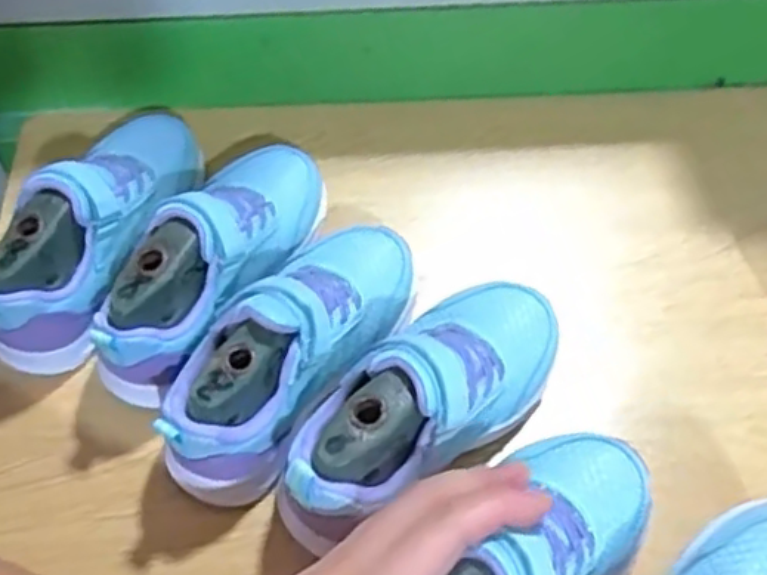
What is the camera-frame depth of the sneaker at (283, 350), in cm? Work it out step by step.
Edges: (383, 227), (178, 486)
True size parallel to the image plane ≈ 16.9 cm
Size in pixels = √((383 − 178)² + (486 − 227)²) = 330 px
Focal length ≈ 830 px
Distance from the camera = focal length × true size ÷ size in pixels = 830 × 16.9 ÷ 330 = 42.5 cm
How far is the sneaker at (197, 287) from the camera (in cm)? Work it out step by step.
Edges: (306, 154), (101, 380)
True size parallel to the image plane ≈ 16.7 cm
Size in pixels = √((306 − 101)² + (380 − 154)²) = 305 px
Distance from the camera = focal length × true size ÷ size in pixels = 830 × 16.7 ÷ 305 = 45.4 cm
